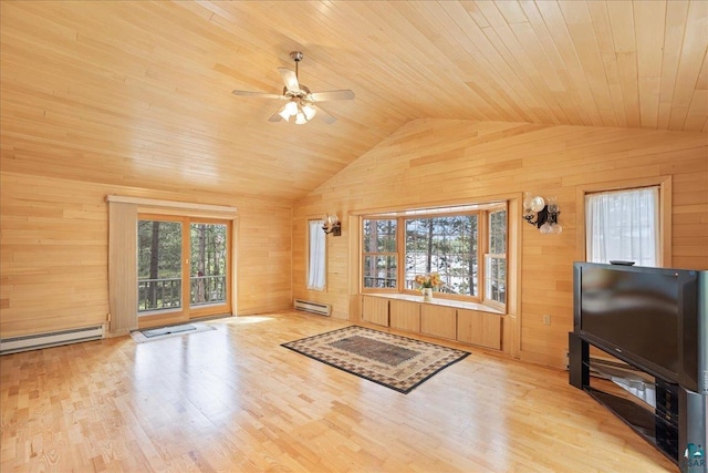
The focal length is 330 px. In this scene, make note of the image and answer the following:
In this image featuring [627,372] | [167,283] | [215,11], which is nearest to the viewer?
[215,11]

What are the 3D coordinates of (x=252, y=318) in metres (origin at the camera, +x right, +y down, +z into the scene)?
(-1.98, 1.60, 6.43)

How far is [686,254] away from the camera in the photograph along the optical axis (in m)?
3.05

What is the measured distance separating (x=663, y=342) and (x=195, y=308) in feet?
21.7

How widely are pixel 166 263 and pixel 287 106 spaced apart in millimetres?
4299

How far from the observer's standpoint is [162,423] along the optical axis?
8.59ft

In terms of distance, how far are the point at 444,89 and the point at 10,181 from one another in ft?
18.4

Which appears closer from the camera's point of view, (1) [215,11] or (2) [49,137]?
(1) [215,11]

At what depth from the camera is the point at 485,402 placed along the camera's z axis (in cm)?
301

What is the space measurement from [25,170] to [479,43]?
18.4 feet

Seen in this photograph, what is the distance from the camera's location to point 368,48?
109 inches

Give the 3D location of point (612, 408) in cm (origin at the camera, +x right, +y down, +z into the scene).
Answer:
(219, 146, 279)

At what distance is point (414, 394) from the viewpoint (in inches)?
124

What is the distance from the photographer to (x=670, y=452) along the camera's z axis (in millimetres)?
2211

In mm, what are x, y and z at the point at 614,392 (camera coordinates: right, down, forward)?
(2546, 1524, 3213)

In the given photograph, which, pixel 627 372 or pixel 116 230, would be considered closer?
pixel 627 372

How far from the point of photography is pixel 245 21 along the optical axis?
106 inches

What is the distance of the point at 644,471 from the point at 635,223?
228 cm

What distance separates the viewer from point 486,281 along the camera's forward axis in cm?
523

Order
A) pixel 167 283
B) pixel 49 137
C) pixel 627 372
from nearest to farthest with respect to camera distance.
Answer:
pixel 627 372
pixel 49 137
pixel 167 283

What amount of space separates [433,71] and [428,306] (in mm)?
3407

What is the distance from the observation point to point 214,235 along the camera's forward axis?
21.6 ft
